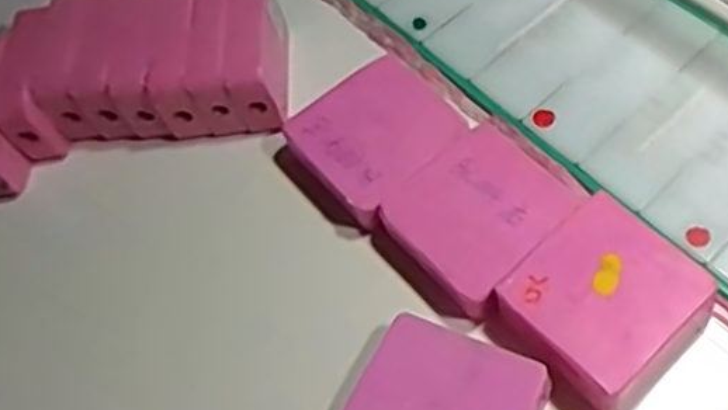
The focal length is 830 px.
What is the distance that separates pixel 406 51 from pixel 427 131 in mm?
71

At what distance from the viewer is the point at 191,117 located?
0.431m

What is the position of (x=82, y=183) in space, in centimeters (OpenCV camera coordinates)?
(-13.8, -1.3, 46.1)

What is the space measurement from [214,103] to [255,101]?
19 mm

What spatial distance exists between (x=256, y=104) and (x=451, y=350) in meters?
0.159

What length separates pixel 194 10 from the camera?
430 millimetres

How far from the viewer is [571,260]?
1.133ft

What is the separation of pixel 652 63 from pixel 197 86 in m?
0.223

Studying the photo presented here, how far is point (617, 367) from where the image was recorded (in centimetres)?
31.6

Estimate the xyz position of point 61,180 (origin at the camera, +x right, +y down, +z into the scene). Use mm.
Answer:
(-148, -15, 460)

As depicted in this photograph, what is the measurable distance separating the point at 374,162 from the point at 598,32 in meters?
0.137

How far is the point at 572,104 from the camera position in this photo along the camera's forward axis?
404 mm

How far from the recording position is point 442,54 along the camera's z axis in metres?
0.439

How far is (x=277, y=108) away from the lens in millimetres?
428

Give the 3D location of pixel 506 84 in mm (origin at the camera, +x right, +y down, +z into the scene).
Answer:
(74, -62, 420)

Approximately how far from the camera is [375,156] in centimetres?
39.7

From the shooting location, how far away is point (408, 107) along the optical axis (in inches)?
16.09
